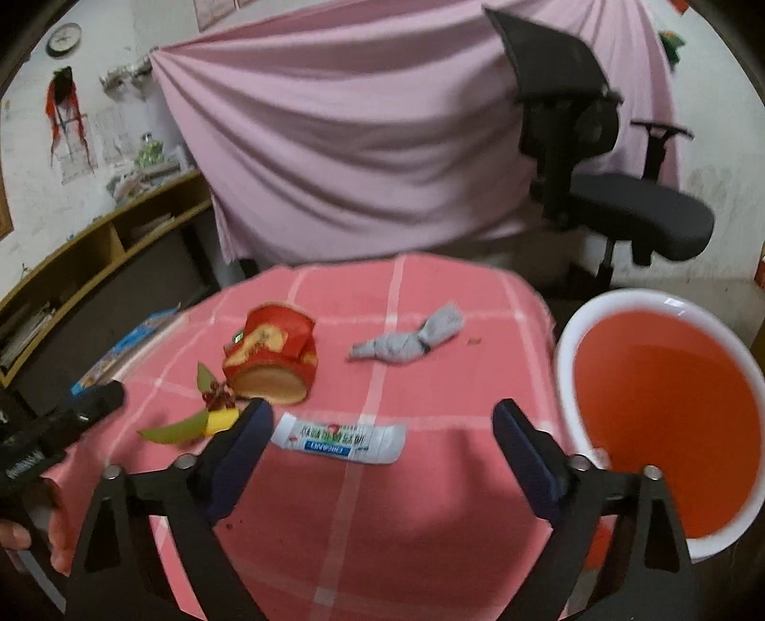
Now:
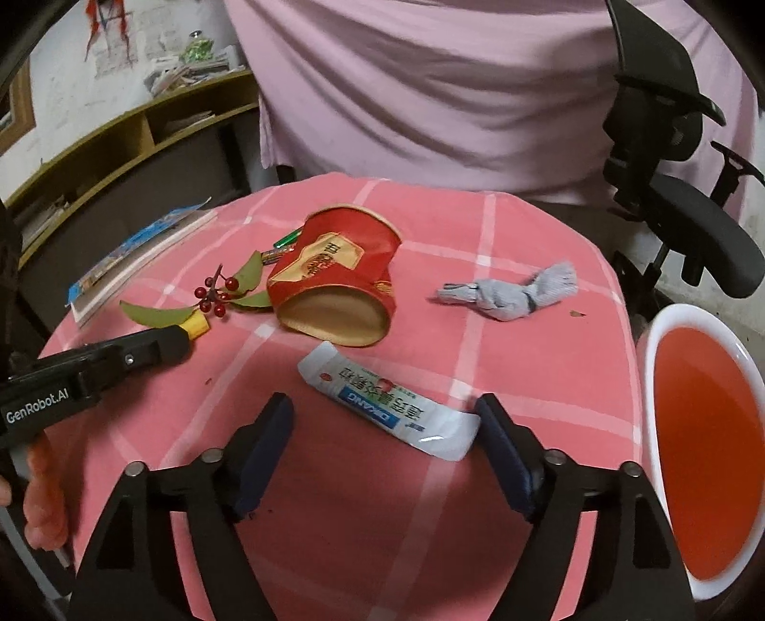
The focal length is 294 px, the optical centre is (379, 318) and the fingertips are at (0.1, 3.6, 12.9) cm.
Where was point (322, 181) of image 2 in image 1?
[267, 278]
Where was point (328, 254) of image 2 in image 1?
[262, 341]
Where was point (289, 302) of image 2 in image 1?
[237, 379]
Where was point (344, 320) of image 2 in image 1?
[277, 386]
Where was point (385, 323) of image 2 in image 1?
[305, 385]
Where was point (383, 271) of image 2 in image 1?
[302, 347]
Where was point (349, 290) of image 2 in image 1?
[276, 365]
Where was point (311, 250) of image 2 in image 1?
[251, 339]
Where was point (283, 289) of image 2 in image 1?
[232, 371]
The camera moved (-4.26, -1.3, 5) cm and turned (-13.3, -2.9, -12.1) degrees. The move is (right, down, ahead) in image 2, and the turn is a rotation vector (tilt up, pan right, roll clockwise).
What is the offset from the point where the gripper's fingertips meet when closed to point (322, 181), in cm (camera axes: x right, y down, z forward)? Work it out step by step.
Match in image 1: (267, 278)
Lens distortion: too large to triangulate
Depth ≈ 27.0 cm
Right of the camera ≈ -5.7 cm
Down from the camera ≈ -13.9 cm
Offset = (right, down, depth) - fingertips = (-5.7, -13.9, 27.0) - (0.1, 3.6, 12.9) = (-5.8, -17.5, 14.1) cm
Between the fingers? no
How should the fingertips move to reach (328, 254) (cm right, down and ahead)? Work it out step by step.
Match in image 1: (262, 341)
Lens distortion: too large to triangulate
Depth ≈ 13.8 cm
Right of the camera = (x - centre x) · depth / focal length = (328 - 379) · 13.8 / 294 = -2.4 cm
Down from the camera = (y - centre y) · depth / focal length = (254 - 318) · 13.8 / 294 = -3.0 cm
Offset = (right, down, depth) - fingertips = (-2.4, -3.0, 13.8) - (0.1, 3.6, 12.9) = (-2.5, -6.6, 0.9) cm
Between the fingers? no
